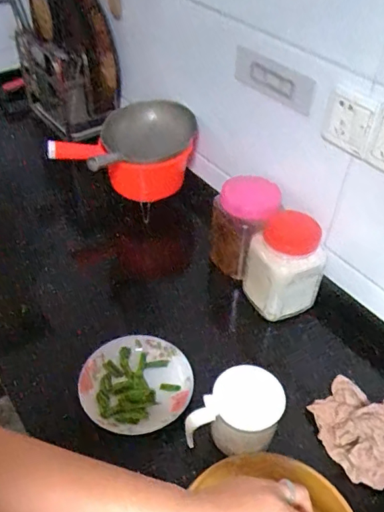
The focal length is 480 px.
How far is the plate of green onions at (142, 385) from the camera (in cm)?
77.1
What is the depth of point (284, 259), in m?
0.804
